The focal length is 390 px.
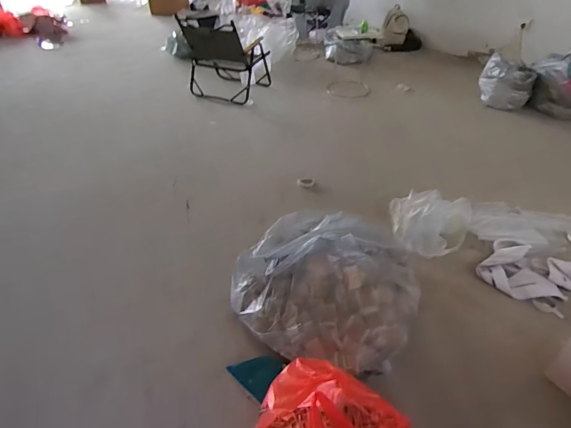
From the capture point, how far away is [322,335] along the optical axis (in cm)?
122.3

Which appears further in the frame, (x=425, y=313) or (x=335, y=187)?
(x=335, y=187)

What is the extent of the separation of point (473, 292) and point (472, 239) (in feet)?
0.99

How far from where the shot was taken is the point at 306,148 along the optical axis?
2.58 metres

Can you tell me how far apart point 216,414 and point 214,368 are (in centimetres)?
17.2

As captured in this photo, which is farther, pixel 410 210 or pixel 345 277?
pixel 410 210

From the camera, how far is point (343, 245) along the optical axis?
4.387ft

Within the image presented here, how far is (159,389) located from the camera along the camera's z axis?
1.28 m

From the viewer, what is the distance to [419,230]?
172.5 cm

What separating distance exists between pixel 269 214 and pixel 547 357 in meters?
1.36

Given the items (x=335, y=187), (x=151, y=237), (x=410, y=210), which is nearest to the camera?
(x=151, y=237)

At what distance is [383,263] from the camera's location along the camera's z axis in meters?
1.40

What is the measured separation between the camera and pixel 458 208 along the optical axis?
1.73 meters

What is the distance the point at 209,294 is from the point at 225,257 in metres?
0.23

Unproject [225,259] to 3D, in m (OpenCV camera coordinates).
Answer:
(-0.285, 0.216, 1.849)

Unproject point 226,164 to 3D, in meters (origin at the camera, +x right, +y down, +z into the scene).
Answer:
(-0.325, -0.274, 2.144)

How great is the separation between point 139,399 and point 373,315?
2.581ft

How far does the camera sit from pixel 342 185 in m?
2.59

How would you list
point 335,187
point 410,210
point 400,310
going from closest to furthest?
point 400,310 < point 410,210 < point 335,187

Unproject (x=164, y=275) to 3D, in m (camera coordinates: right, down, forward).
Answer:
(-0.488, 0.250, 1.566)

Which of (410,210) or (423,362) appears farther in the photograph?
(410,210)

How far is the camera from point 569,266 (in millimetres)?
1622

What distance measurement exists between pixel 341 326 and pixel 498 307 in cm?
66.0
